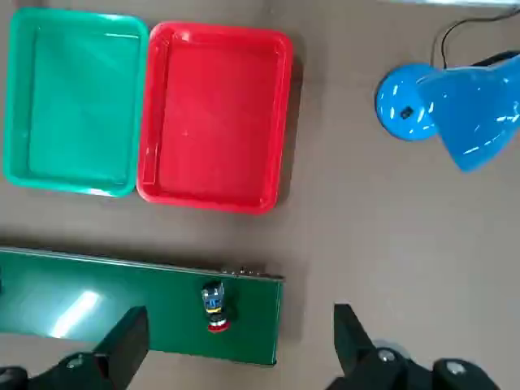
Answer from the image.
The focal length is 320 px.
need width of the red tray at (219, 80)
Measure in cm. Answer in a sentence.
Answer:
Side to side, the width of the red tray at (219, 80) is about 26.0 cm.
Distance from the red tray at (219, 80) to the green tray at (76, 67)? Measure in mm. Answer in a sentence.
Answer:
The distance separating the green tray at (76, 67) and the red tray at (219, 80) is roughly 282 mm.
